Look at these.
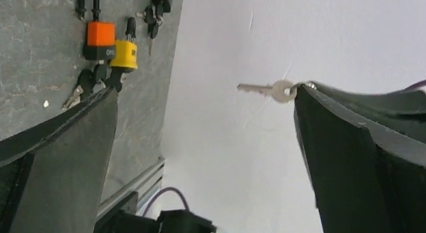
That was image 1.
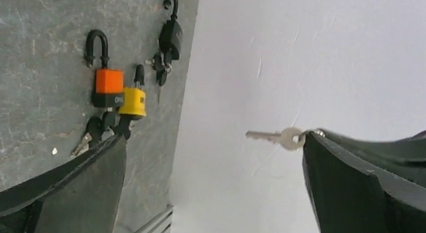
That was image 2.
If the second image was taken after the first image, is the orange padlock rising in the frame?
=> No.
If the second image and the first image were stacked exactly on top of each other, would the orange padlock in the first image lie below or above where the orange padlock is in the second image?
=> Above.
